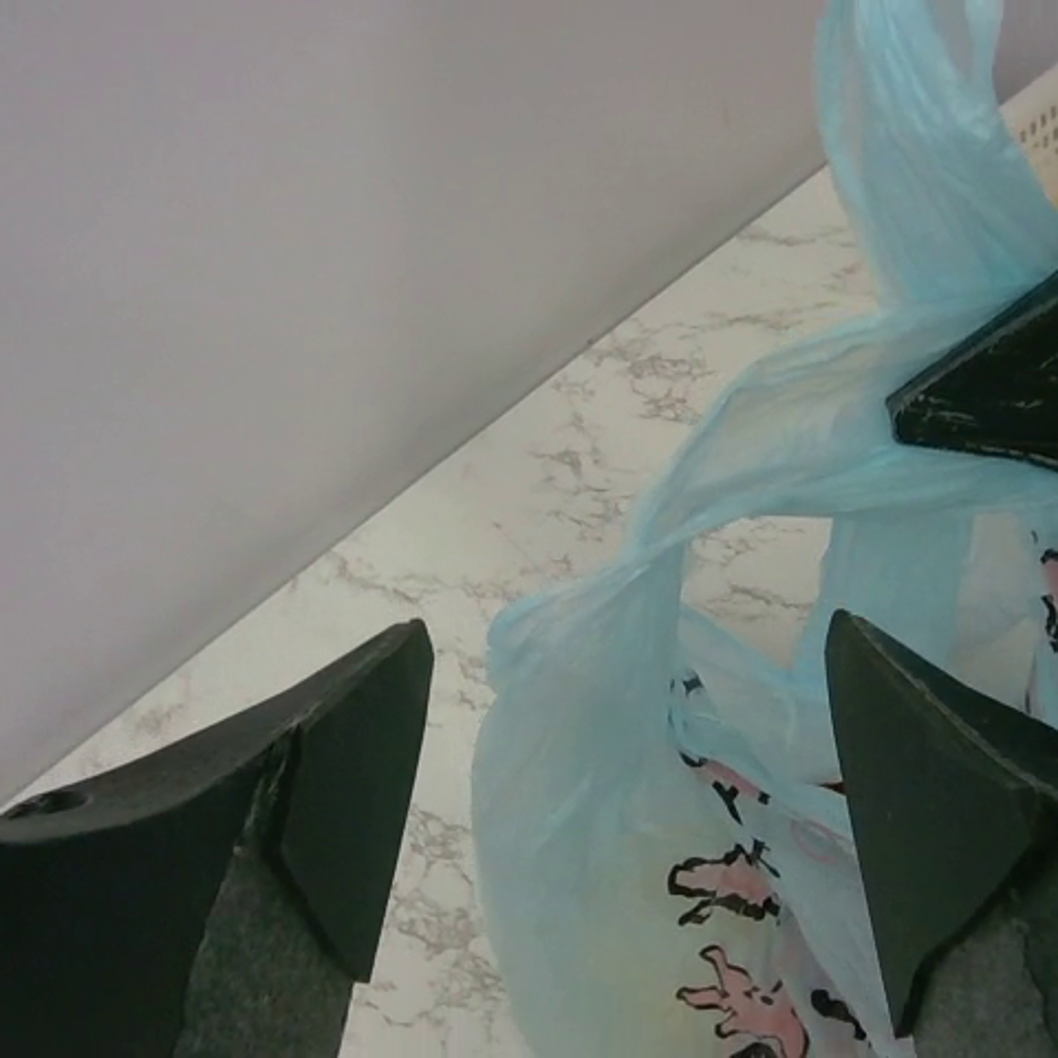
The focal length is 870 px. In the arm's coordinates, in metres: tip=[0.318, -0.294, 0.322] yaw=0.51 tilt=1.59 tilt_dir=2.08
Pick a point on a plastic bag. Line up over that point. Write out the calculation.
Plastic bag: at (673, 880)
Going straight down, the gripper lands at: (751, 856)
Error right in the image ≈ -0.025 m
Error up in the image ≈ -0.001 m
Image right, in the arm's axes = (cos(yaw), sin(yaw)) = (cos(0.51), sin(0.51)) = (0.873, 0.488)
Image up, in the arm's axes = (-sin(yaw), cos(yaw)) = (-0.488, 0.873)
Move = error right × image right + error up × image up = -0.025 × (0.873, 0.488) + (-0.001) × (-0.488, 0.873) = (-0.021, -0.013) m
Target = tip + move = (0.318, -0.294) + (-0.021, -0.013) = (0.297, -0.307) m
Distance to move = √((-0.021)² + (-0.013)²) = 0.025 m
Lined up before the move (within 0.02 m)? 0.025 ≥ 0.02, so no
